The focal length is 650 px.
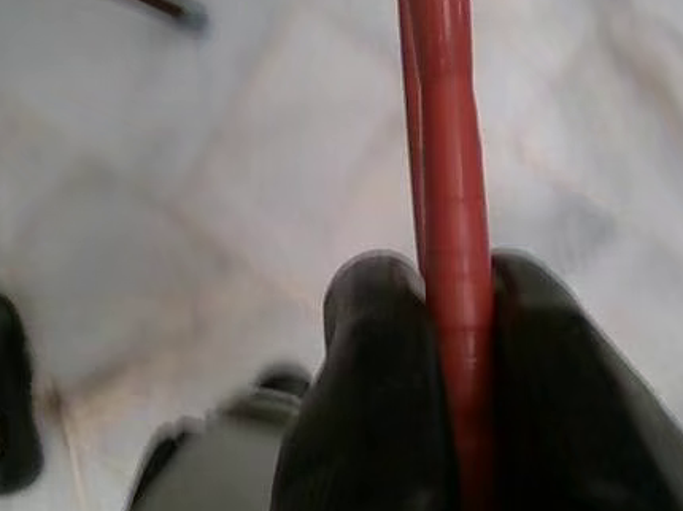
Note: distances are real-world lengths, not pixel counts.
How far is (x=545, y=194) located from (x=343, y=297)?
608mm

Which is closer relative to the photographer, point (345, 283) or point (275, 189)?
point (345, 283)

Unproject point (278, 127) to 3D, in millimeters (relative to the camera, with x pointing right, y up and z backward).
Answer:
(-63, 128, -649)

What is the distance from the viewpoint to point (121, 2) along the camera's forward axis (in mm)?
661

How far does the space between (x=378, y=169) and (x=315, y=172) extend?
6.4 cm

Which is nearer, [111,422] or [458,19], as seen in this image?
[458,19]

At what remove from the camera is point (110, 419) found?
2.031 feet

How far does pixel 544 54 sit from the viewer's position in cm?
66.4

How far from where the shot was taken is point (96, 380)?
623 millimetres

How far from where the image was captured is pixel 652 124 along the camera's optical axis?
659mm

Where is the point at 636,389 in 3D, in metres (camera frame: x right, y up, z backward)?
(0.029, -0.013, -0.062)

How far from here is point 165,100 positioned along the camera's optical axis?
0.651 metres

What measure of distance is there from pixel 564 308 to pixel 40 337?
644 millimetres

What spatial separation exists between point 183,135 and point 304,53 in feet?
0.487

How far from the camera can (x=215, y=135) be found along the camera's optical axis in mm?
648

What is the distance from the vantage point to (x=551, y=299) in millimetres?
74

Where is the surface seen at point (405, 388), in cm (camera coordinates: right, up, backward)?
(0.6, -1.3, -6.1)

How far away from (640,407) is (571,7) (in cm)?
70.3

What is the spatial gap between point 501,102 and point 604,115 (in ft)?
0.355

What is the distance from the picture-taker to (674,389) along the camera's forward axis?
63.2cm

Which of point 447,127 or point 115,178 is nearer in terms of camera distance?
point 447,127
